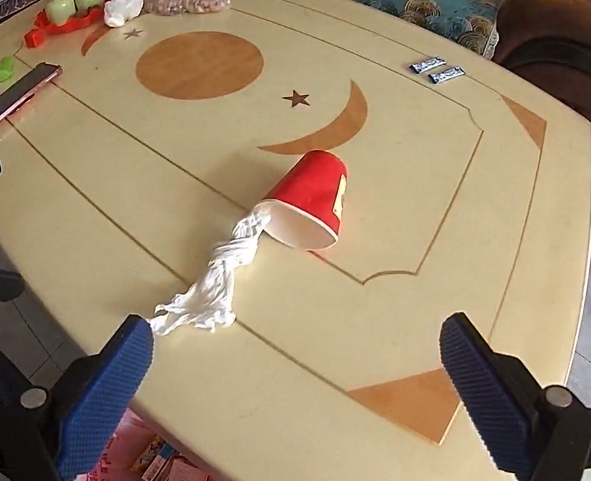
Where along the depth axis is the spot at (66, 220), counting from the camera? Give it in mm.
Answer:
374 mm.
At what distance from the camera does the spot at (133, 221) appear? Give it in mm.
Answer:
382 mm.
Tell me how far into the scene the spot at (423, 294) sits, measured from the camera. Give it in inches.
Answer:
14.3 in.
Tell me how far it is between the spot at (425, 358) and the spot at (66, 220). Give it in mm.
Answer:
399 mm.
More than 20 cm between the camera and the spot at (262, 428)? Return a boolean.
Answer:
True
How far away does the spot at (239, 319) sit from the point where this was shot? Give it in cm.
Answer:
33.8 cm.
